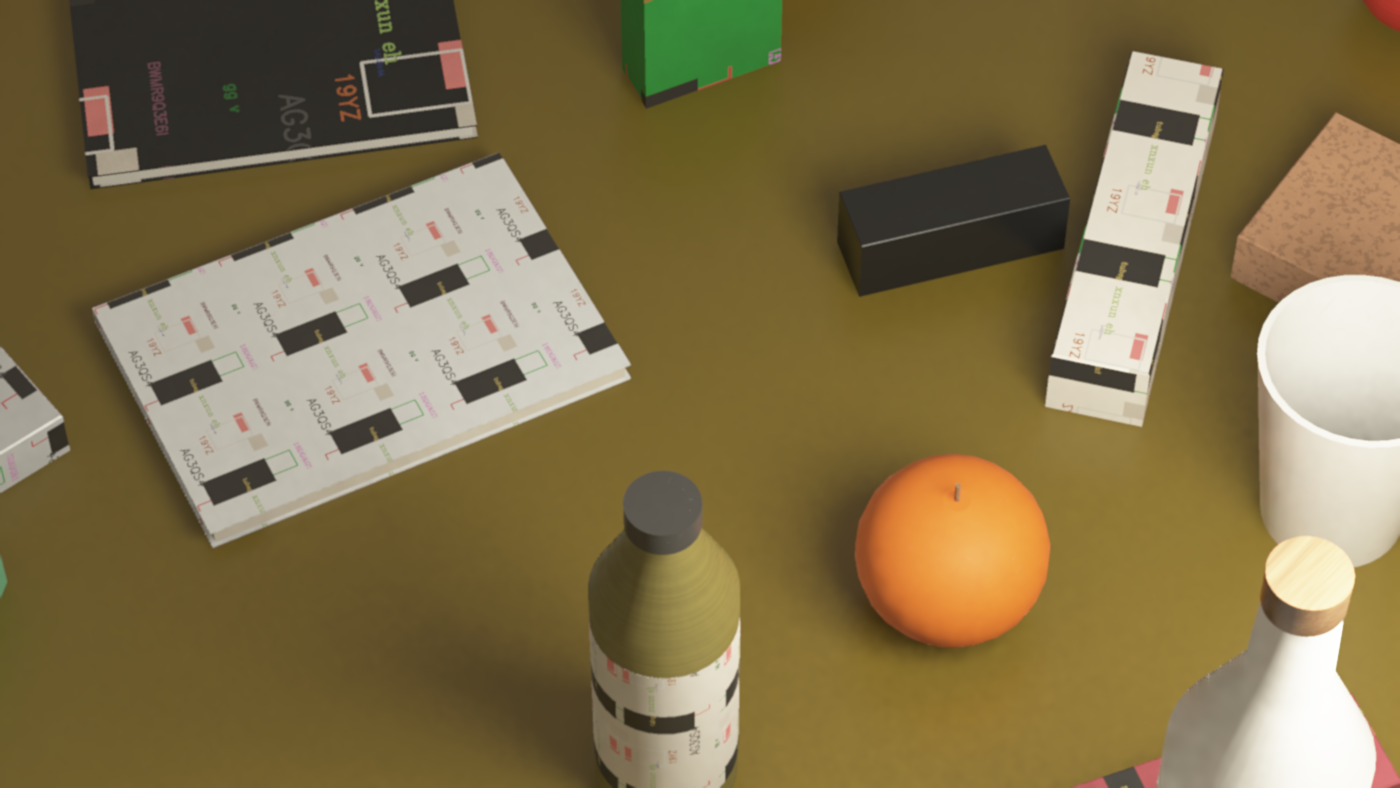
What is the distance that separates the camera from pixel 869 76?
185.7cm

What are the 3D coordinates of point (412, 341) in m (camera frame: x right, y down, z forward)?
(-0.129, -0.023, 1.749)

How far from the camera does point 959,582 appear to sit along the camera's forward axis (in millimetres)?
1611

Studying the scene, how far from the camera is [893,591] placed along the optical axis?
1.623 meters

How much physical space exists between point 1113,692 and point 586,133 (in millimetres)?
384

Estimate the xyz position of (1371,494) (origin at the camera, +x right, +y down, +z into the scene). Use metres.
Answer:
(0.280, 0.042, 1.630)

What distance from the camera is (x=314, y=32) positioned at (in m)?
1.861

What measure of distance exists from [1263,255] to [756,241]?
0.758 feet

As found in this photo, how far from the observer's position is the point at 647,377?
1.751 meters

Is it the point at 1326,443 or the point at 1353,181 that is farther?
the point at 1353,181

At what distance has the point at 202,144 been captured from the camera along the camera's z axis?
5.971ft

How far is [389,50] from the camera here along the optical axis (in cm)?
185.4

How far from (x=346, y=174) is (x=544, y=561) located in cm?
23.8

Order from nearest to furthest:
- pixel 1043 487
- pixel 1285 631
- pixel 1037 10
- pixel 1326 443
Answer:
pixel 1285 631 → pixel 1326 443 → pixel 1043 487 → pixel 1037 10

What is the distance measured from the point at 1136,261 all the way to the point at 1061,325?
0.050 metres

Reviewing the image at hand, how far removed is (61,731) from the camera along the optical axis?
164.1 cm
